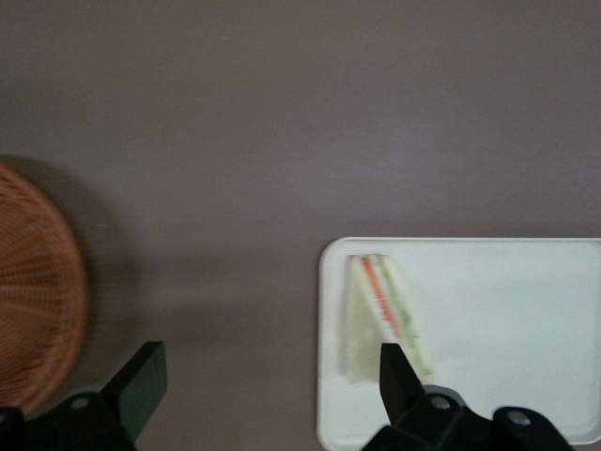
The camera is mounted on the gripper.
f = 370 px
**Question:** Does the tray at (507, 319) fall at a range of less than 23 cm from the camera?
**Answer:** nope

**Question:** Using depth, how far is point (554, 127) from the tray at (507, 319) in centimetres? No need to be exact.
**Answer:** 24 cm

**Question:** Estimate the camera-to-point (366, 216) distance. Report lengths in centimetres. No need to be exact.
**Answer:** 43 cm

